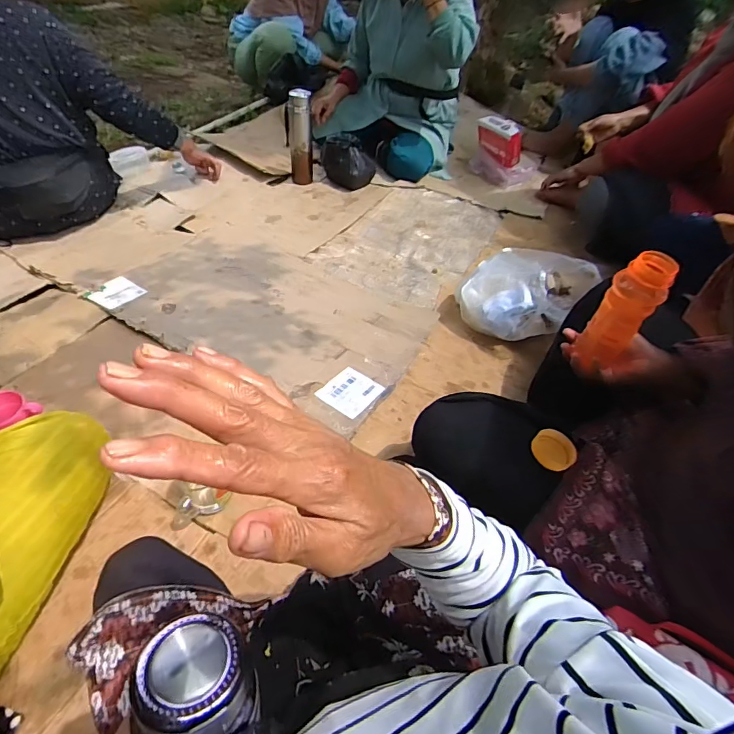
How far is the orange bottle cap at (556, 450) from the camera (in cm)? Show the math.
Endpoints: (530, 450), (577, 450)
Real size: about 6.0 cm
Size in pixels = 577 - 530 = 47 px
Focal length: about 450 px
Distance from the camera = focal length * real size / size in pixels = 450 * 6.0 / 47 = 57.4 cm
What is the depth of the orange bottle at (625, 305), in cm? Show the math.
Endpoints: (665, 254), (579, 366)
Real size: about 21.3 cm
Size in pixels = sqrt((665 - 579)^2 + (366 - 254)^2) = 141 px
Distance from the camera = focal length * real size / size in pixels = 450 * 21.3 / 141 = 68.0 cm
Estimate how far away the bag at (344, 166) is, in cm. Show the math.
Endpoints: (348, 133), (348, 190)
Real size: about 21.4 cm
Size in pixels = 190 - 133 = 57 px
Distance from the camera = focal length * real size / size in pixels = 450 * 21.4 / 57 = 168.9 cm
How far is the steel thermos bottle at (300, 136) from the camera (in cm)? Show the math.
Endpoints: (298, 88), (300, 185)
Real size: about 34.5 cm
Size in pixels = sqrt((300 - 298)^2 + (185 - 88)^2) = 97 px
Distance from the camera = focal length * real size / size in pixels = 450 * 34.5 / 97 = 160.1 cm
